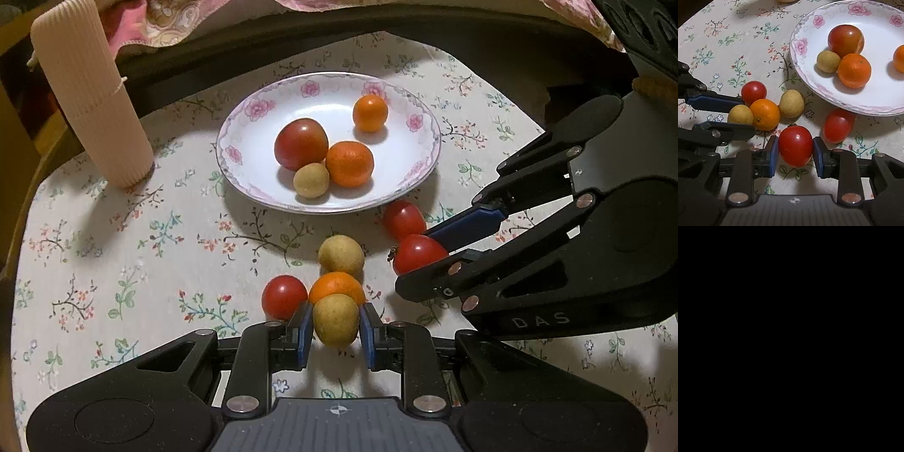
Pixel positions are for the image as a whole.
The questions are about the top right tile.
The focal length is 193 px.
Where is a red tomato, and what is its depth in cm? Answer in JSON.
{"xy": [795, 145], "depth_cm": 13.7}
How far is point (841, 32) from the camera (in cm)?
19.7
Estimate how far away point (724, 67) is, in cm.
25.2
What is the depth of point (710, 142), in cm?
11.6
